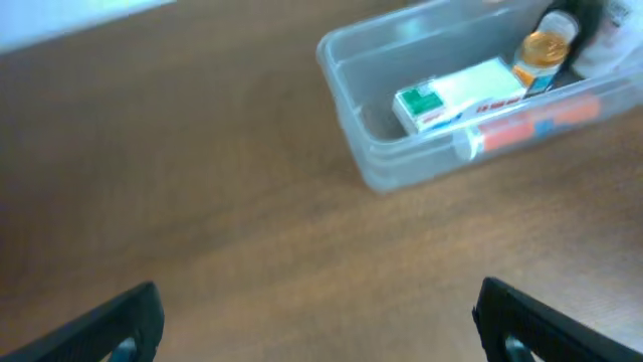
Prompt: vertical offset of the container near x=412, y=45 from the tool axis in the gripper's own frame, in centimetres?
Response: Move the gripper 5.2 cm up.

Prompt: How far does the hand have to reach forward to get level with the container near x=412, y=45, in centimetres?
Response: Looks like 27.5 cm.

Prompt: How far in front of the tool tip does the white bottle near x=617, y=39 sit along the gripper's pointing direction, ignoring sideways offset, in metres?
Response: Around 0.267 m forward.

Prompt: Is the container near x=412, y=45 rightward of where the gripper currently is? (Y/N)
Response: Y.

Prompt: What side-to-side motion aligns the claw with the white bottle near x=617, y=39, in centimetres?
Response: 28.2 cm right or so.

